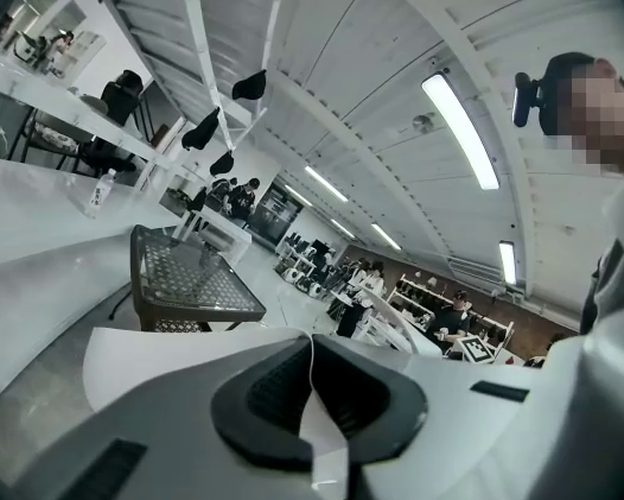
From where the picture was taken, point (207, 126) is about 74.9 centimeters away.
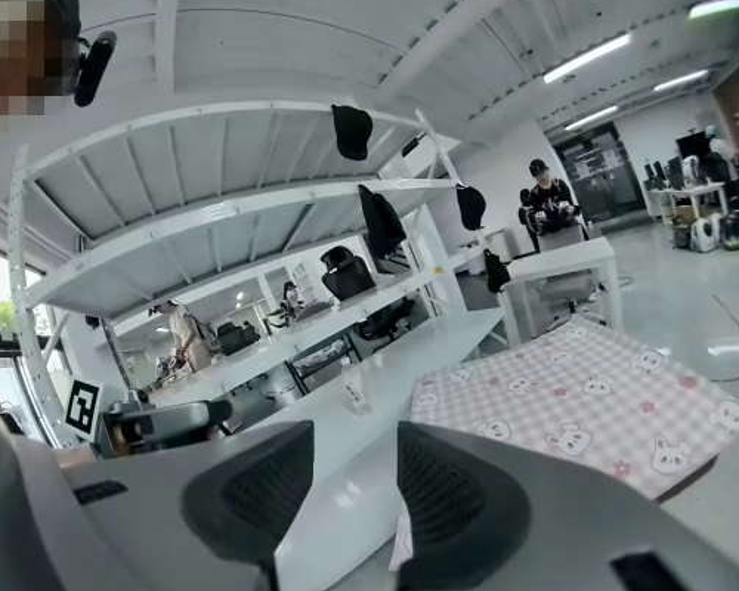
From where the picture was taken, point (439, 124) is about 262.5 centimeters away.
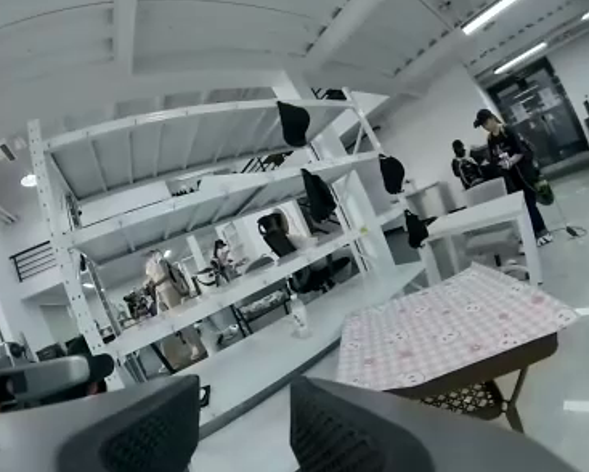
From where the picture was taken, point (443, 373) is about 54.0 centimeters away.
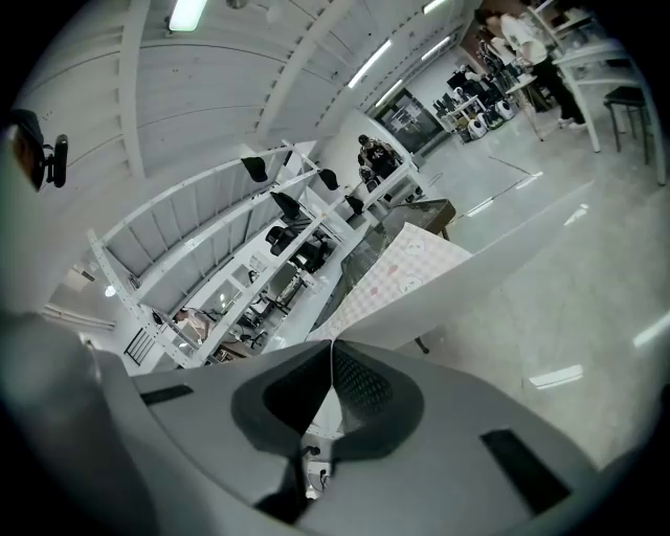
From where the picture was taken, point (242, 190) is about 118.4 centimeters away.
